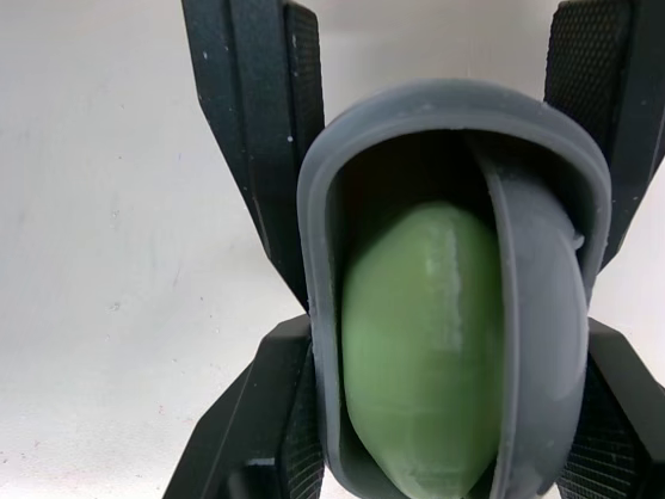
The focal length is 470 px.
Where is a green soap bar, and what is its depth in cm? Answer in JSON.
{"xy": [423, 328], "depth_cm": 5.6}
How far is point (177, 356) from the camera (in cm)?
13.7
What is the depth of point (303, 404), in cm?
6.2
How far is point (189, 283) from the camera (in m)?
0.136
